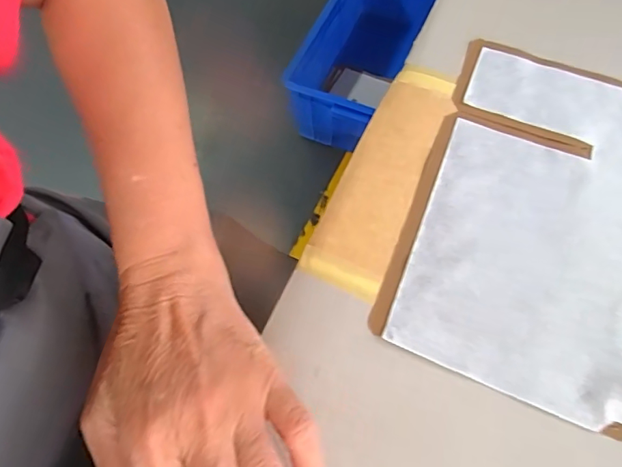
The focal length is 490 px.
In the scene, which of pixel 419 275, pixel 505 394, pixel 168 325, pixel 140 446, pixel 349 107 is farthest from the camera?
pixel 349 107

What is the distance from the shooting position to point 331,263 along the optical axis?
30.2cm

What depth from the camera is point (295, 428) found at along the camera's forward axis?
23.1 cm

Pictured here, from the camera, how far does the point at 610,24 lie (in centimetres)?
48.4

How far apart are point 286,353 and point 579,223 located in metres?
0.196

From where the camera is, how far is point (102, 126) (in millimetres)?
268

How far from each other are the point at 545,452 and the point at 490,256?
0.104 m

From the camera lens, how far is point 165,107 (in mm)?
276

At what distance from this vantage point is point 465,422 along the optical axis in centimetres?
26.5

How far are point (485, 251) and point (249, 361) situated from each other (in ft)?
0.509

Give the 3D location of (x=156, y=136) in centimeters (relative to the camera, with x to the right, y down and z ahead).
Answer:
(-8.6, -5.5, 26.9)

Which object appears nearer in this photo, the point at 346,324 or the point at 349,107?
the point at 346,324

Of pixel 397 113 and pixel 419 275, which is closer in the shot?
pixel 419 275

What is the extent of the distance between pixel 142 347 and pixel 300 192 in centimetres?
106.5

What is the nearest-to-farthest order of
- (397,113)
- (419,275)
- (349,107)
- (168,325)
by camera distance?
1. (168,325)
2. (419,275)
3. (397,113)
4. (349,107)

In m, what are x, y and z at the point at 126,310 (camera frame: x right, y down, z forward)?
(-0.093, 0.037, 0.254)

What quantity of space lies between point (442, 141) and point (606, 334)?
150 mm

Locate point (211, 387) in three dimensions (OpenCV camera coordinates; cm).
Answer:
(-4.4, 6.6, 22.6)

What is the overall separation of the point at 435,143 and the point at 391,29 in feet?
3.996

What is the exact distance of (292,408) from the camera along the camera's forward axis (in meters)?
0.237

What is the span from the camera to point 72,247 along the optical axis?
34.9cm

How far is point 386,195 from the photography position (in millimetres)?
320

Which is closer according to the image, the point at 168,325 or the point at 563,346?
the point at 168,325
